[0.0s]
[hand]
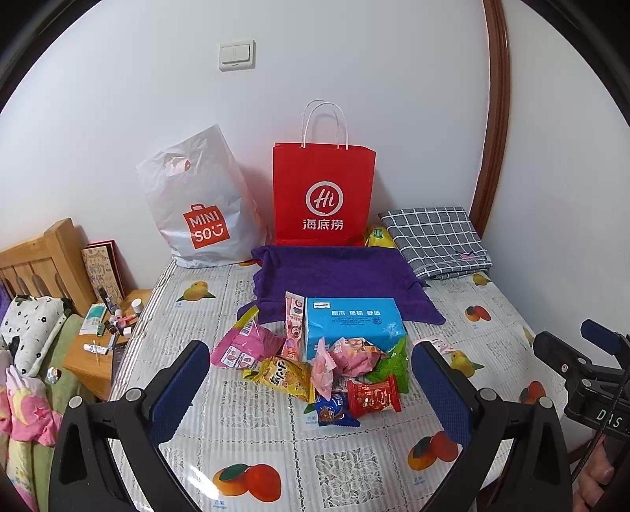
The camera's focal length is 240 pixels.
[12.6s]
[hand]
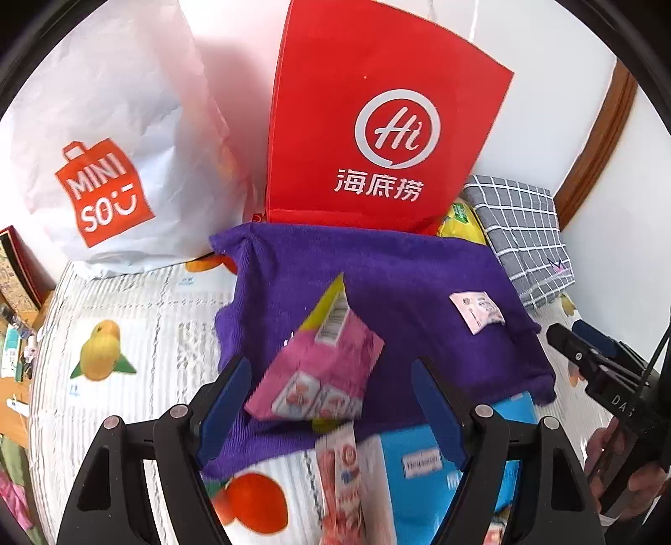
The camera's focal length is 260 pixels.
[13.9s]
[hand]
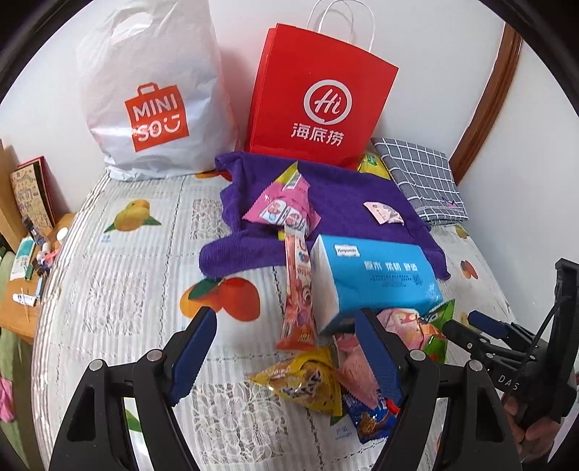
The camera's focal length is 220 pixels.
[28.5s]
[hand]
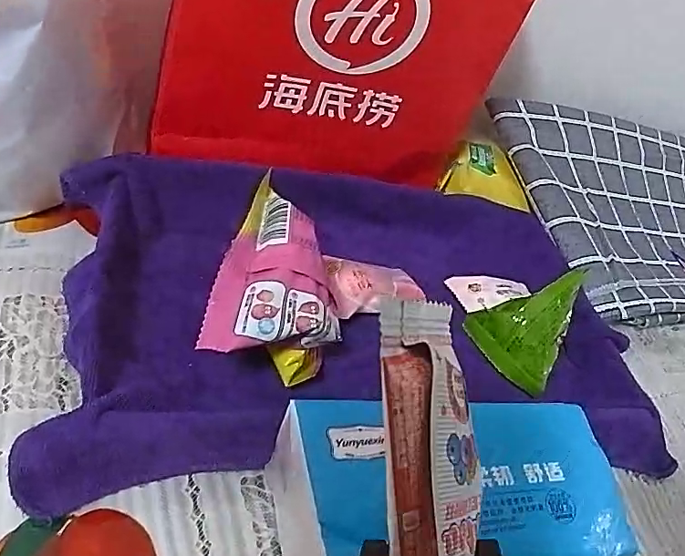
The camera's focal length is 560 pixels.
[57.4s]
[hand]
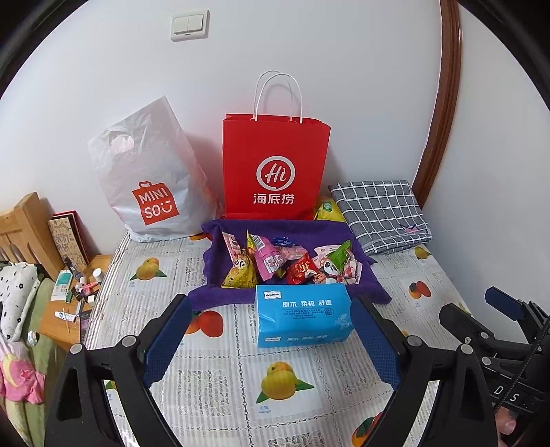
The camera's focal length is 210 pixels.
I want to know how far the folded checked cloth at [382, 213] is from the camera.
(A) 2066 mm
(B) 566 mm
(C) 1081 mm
(B)

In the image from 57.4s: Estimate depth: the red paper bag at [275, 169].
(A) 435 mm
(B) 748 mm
(A)

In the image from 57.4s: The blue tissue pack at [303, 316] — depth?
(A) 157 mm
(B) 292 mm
(B)

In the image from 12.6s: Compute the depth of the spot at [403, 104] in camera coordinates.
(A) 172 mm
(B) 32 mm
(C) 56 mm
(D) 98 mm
(A)

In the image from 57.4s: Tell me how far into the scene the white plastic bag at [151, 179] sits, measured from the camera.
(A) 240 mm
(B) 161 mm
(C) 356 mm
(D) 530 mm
(C)

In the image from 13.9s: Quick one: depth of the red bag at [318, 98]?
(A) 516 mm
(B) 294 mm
(B)

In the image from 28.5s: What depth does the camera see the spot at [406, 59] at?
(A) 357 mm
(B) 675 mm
(A)

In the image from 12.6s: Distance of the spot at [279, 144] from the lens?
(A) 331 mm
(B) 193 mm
(B)

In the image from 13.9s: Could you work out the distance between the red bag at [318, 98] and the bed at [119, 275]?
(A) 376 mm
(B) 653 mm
(A)

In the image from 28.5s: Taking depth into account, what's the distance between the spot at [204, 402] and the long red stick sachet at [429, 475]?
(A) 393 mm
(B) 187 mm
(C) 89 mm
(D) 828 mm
(B)

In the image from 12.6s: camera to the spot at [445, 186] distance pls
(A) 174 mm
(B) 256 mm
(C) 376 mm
(B)

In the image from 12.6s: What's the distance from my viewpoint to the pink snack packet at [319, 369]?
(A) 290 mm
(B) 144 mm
(B)

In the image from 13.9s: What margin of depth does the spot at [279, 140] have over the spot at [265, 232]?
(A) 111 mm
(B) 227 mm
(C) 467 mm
(A)

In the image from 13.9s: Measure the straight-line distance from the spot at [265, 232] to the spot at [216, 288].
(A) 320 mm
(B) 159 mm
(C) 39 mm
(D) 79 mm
(D)

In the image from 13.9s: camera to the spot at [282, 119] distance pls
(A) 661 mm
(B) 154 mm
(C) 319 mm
(C)

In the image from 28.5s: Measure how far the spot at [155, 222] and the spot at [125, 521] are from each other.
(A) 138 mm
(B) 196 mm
(B)

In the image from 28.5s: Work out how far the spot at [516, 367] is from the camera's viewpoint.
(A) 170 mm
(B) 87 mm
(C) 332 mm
(C)

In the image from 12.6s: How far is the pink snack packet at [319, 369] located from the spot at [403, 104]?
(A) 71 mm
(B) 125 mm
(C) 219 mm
(C)

